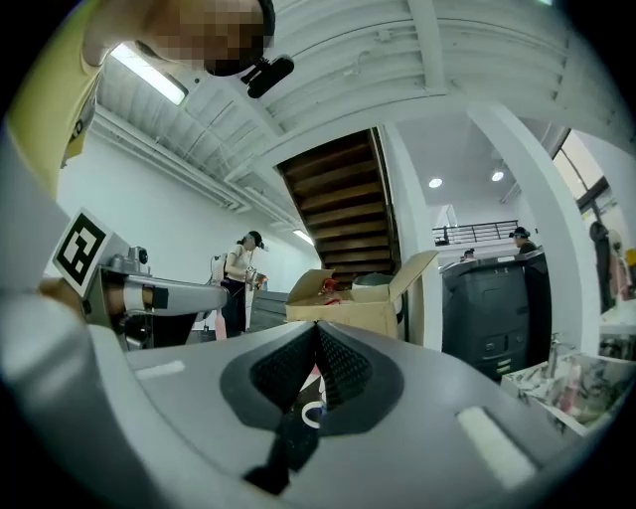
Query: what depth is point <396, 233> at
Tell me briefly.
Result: Close to 2.41 metres.
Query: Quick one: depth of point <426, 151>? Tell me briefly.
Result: Maybe 3.18 metres.
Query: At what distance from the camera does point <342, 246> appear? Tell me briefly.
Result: Approximately 2.43 metres.
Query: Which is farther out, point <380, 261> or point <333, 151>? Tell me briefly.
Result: My answer is point <380, 261>.
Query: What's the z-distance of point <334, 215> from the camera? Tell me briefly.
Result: 2.12 metres from the camera.
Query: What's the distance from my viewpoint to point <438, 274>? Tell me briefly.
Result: The camera is 0.65 metres from point <438, 274>.
